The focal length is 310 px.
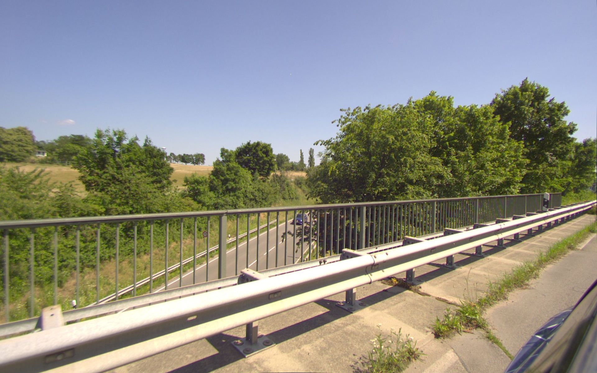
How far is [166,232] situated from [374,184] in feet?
82.3

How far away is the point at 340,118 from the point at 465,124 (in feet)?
20.5

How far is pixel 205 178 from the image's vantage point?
41126mm

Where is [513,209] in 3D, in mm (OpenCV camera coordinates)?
(7519, 856, 10577)

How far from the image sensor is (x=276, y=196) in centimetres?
7078

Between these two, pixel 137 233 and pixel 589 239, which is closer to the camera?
pixel 589 239

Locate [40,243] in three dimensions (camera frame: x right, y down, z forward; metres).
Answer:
(-16.75, 3.85, 20.34)

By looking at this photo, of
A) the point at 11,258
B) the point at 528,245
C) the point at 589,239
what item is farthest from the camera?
the point at 11,258

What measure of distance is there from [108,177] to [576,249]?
30971 mm

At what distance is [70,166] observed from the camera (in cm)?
2601

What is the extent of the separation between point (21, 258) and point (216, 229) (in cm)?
2274

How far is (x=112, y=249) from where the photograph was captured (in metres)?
24.9

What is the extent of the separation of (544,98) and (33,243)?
35817 mm

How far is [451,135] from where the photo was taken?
49.7 feet

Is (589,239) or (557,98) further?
(557,98)

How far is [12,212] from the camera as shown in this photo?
15990 millimetres

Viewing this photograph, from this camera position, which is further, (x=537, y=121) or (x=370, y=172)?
(x=537, y=121)

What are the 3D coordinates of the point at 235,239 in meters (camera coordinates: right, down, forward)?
(-7.10, 6.58, 37.16)

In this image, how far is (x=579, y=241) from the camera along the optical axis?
292 inches

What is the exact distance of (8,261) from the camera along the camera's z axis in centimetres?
1848

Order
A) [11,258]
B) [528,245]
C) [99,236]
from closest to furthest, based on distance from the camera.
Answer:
[528,245] < [11,258] < [99,236]

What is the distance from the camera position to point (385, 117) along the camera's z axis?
15.4m

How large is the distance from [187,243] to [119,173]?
33.1ft
